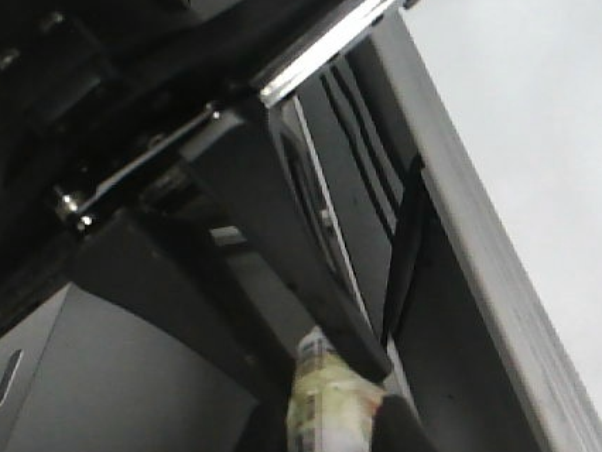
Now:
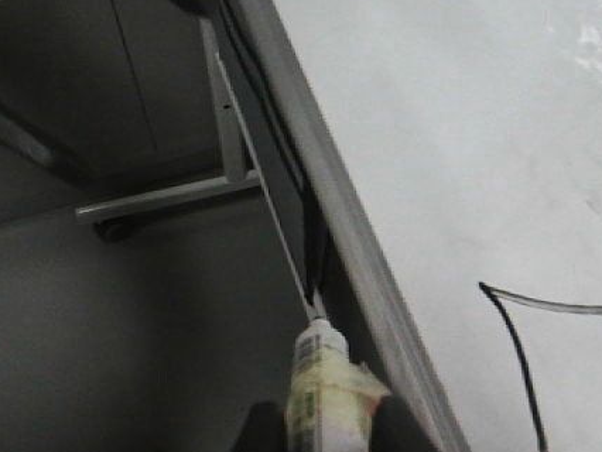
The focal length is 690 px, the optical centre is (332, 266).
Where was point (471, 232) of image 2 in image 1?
out of view
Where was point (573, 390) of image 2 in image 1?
out of view
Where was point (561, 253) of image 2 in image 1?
out of view
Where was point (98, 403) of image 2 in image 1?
[146, 445]
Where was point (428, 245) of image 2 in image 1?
[601, 295]
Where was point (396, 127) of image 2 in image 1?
[555, 163]
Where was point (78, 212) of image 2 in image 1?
hidden
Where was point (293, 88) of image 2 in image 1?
[424, 120]
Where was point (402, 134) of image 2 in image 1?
[563, 171]
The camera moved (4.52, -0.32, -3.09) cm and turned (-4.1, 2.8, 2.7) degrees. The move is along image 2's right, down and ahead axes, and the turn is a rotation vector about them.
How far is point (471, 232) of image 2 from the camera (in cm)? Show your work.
Match in image 1: out of view, so can't triangulate
Depth by eye ≈ 27.6 cm
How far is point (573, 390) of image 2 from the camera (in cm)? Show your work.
Match in image 1: out of view, so can't triangulate
Depth by eye ≈ 23.8 cm
